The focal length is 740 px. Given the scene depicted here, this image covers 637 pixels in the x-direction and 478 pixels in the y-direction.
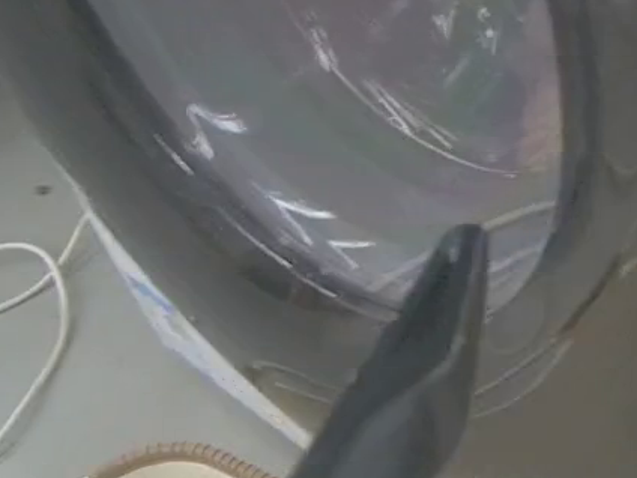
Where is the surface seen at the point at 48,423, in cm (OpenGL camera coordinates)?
(-23.7, -16.8, -79.0)

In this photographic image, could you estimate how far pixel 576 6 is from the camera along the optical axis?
0.467 ft

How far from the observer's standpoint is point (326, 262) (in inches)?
15.11

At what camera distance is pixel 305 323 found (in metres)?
0.384

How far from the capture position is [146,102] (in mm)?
430

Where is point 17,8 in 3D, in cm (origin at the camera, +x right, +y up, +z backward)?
(-14.6, 11.7, -42.7)

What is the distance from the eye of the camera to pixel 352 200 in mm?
390

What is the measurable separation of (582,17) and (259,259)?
281mm

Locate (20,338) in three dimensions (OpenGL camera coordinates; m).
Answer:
(-0.291, -0.100, -0.881)

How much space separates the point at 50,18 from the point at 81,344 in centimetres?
49.5

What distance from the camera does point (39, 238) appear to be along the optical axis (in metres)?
1.004

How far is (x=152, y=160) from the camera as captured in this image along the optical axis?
0.436 meters

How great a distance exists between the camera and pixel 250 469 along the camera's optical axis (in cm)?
51.1

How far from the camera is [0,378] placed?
2.778 ft
